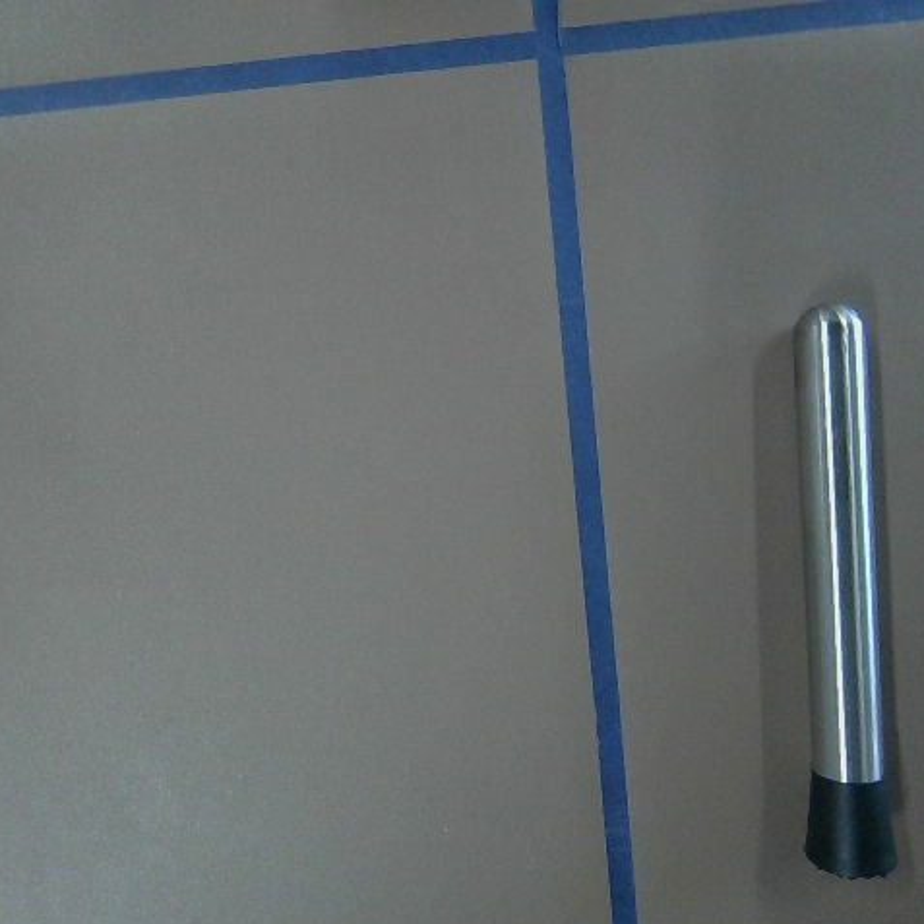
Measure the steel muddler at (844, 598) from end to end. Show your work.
Real size ≈ 20.8 cm
Edges: (837, 307), (851, 876)
Size in pixels = √((851 − 837)² + (876 − 307)²) = 569 px
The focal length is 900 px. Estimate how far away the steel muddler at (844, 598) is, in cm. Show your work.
Distance from the camera = focal length × real size ÷ size in pixels = 900 × 20.8 ÷ 569 = 32.9 cm
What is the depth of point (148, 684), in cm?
35.1
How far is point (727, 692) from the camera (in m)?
0.349
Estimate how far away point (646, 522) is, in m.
0.343
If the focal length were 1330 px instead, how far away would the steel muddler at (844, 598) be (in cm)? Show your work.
Distance from the camera = focal length × real size ÷ size in pixels = 1330 × 20.8 ÷ 569 = 48.6 cm
